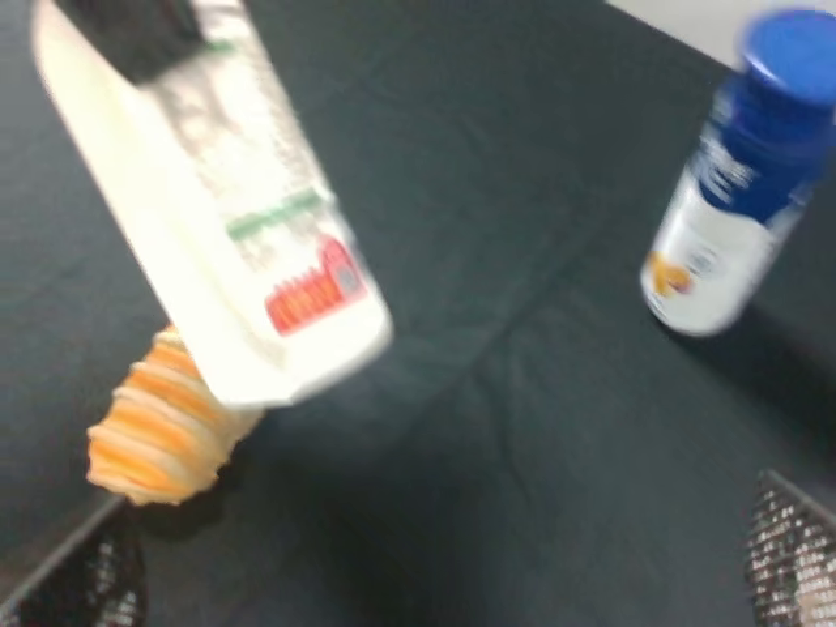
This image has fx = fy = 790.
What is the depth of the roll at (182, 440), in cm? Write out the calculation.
Physical size ≈ 6.3 cm
Endpoints: (113, 391), (220, 468)
Apparent size = √((220 − 113)² + (468 − 391)²) = 132 px
Distance from the camera = focal length × physical size / apparent size = 790 × 6.3 / 132 = 37.7 cm
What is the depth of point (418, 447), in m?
0.401
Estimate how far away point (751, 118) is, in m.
0.309
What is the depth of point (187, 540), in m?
0.376
